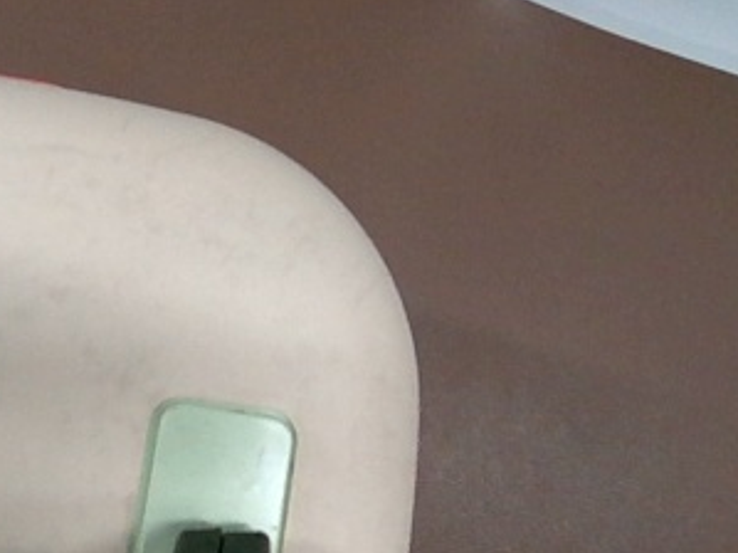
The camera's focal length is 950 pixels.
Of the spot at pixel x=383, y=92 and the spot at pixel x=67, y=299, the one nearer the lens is the spot at pixel x=67, y=299.
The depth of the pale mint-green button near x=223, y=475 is 0.170 meters.
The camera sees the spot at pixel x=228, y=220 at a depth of 0.182 meters.
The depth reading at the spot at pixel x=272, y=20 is 0.351 meters.
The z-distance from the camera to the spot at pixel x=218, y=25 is 0.347 meters.
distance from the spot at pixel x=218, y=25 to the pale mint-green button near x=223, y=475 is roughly 0.221 meters
